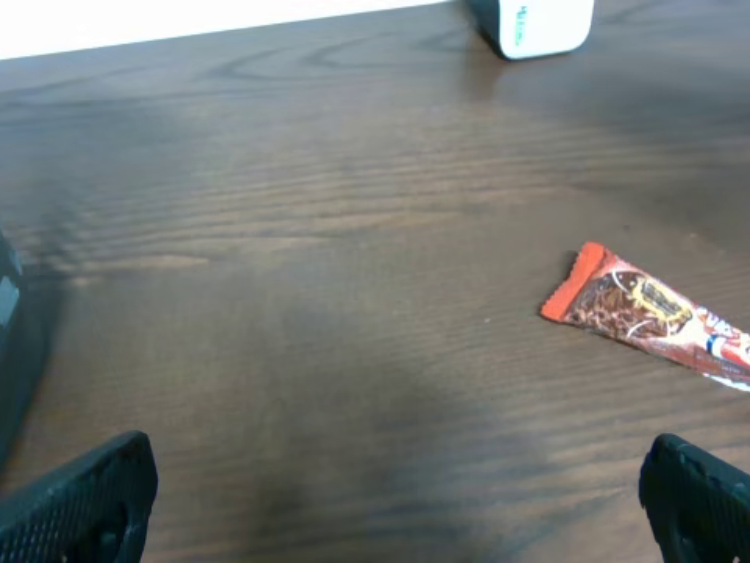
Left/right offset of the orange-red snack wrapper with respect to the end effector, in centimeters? right 11.0
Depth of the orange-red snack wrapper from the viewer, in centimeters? 25.4
